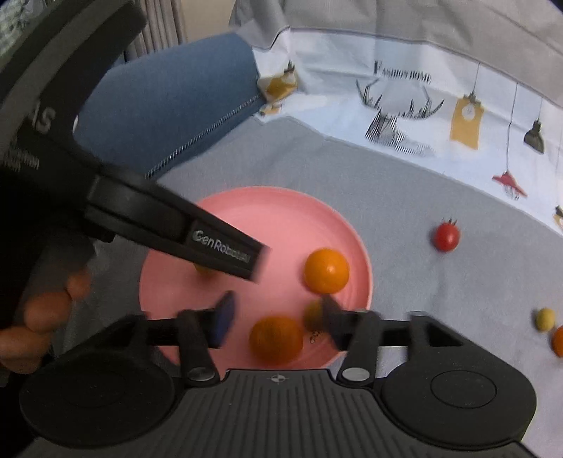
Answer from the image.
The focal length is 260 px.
<question>To make the red tomato at (446, 237)'s bounding box enclose the glossy orange fruit at (326, 270) as well, do you extend it on the left or right side?</question>
<answer>left</answer>
<question>Moving the cloth at (401, 75) the least distance sideways to touch a side border, which border, left or right, would it touch?</question>
<answer>right</answer>
<question>For a person facing the camera, which one is on their left, the red tomato at (446, 237) or the glossy orange fruit at (326, 270)?</question>
<answer>the red tomato</answer>
